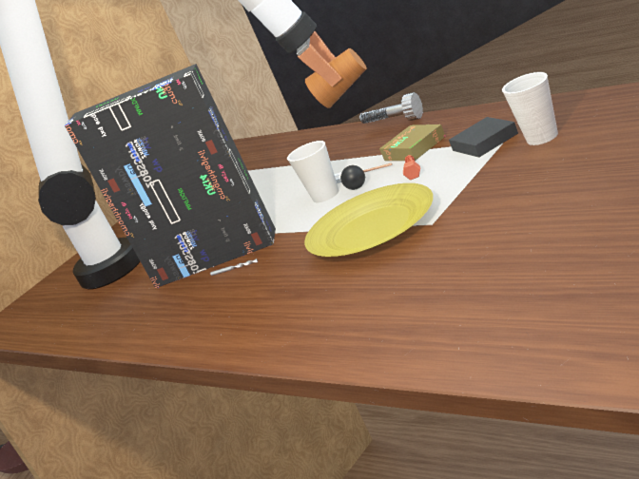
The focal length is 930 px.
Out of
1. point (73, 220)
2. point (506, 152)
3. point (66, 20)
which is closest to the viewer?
point (506, 152)

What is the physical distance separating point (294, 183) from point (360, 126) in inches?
8.38

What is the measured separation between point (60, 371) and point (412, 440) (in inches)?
37.94

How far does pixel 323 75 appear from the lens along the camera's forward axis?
1570 mm

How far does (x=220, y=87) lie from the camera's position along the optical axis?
9.227 feet

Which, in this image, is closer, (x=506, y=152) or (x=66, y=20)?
(x=506, y=152)

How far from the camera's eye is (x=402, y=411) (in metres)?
2.462

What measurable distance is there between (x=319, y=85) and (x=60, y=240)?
0.574 meters

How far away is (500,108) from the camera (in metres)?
1.549

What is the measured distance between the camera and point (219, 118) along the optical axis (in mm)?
1384

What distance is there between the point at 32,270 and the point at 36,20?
0.481m

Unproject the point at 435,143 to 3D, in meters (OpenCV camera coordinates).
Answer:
(0.191, -0.157, 1.523)

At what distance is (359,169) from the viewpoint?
1474mm

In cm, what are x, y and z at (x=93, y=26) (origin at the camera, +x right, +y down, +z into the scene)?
(-43.6, -41.3, 181.9)

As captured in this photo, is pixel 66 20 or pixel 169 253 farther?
pixel 66 20

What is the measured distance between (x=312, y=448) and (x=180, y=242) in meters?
0.969

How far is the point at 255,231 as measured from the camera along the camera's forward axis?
4.659ft

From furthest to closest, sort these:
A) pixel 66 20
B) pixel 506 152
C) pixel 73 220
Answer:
pixel 66 20, pixel 73 220, pixel 506 152

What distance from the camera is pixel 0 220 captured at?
166.6 centimetres

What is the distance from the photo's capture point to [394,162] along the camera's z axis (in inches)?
60.11

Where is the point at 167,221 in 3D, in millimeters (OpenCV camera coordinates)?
(-229, -27, 1416)

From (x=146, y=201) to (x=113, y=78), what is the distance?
53.8cm
